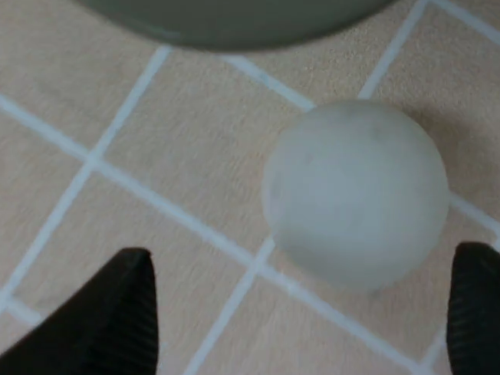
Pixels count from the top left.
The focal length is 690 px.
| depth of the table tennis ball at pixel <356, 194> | 5 in. |
